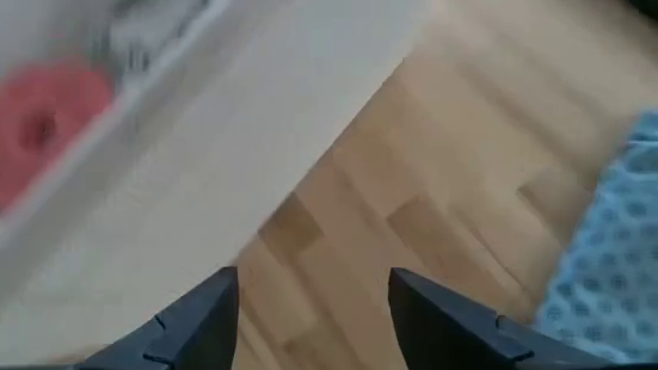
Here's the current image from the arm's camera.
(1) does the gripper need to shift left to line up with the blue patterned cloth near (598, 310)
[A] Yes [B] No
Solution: [B]
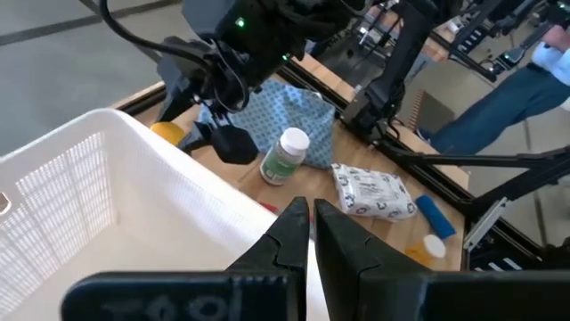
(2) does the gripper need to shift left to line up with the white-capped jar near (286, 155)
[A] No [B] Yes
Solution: [B]
